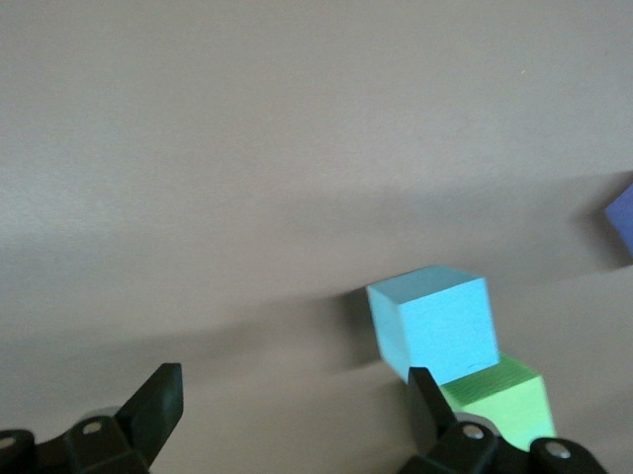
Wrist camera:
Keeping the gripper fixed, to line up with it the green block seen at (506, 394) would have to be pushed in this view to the left.
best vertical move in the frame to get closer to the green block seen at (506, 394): down
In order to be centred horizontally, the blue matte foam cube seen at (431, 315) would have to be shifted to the left.
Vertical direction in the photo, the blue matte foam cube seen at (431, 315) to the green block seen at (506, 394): down.
